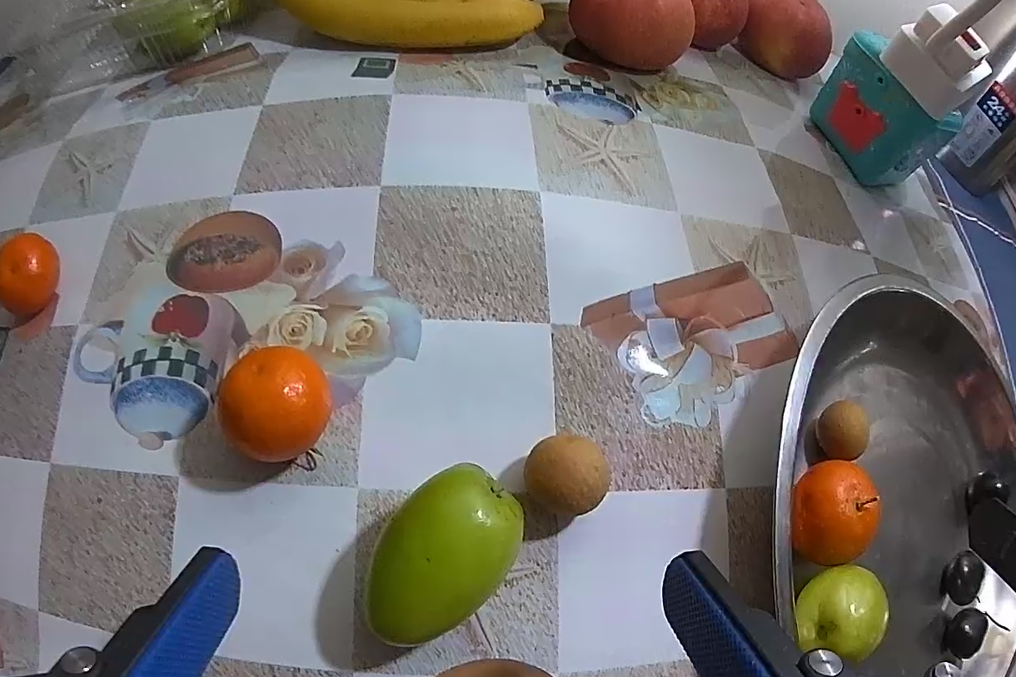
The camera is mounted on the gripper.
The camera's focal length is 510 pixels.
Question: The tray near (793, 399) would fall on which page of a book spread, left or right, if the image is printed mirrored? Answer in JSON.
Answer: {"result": "left"}

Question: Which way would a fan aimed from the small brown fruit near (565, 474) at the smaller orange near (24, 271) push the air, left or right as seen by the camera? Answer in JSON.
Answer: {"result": "left"}

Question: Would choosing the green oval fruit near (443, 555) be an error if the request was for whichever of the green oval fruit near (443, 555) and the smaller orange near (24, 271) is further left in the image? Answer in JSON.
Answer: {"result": "yes"}

